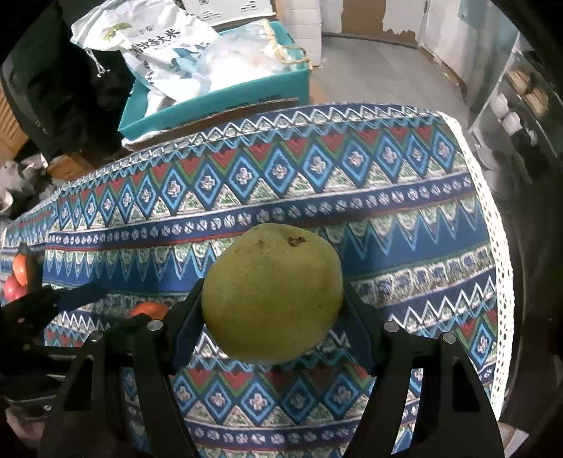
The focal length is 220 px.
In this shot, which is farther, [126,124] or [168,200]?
[126,124]

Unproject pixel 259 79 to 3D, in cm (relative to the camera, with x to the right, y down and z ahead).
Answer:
(-1.9, -22.2, 27.1)

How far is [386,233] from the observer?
0.559 feet

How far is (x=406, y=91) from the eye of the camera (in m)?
0.71

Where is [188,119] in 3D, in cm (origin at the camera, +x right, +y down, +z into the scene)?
(-14.2, -18.2, 31.5)

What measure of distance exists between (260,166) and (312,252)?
0.425ft

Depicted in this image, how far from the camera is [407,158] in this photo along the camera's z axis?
176 millimetres

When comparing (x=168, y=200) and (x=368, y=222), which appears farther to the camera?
(x=168, y=200)

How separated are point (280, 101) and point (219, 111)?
0.10m

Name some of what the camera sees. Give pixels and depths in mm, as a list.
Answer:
- teal cardboard box [215, 102]: 295 mm
- patterned tablecloth [369, 197]: 181 mm
- big yellow-green pear [273, 296]: 83 mm

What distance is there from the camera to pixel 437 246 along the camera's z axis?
15.3cm

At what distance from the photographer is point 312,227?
185mm

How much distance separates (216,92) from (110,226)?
0.24 meters

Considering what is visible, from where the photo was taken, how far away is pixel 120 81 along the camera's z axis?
0.32 metres

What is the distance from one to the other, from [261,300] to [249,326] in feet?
0.04

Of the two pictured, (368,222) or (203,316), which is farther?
(368,222)

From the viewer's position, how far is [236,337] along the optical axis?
85 mm

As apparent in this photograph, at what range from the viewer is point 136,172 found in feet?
0.69
